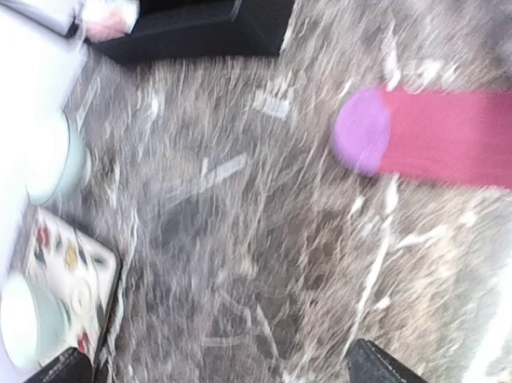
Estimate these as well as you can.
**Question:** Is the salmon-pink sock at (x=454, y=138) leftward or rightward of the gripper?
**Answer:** right

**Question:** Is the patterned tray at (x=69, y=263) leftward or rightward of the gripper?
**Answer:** left

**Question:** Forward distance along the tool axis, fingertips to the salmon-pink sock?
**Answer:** 11.6 cm

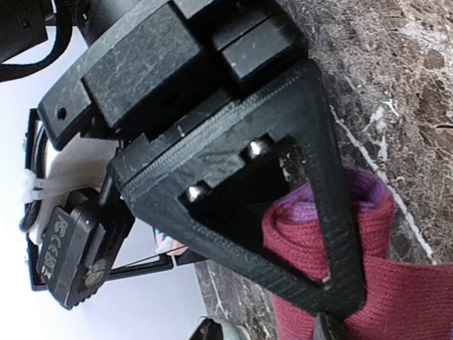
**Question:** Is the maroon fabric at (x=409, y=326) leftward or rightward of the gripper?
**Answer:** right

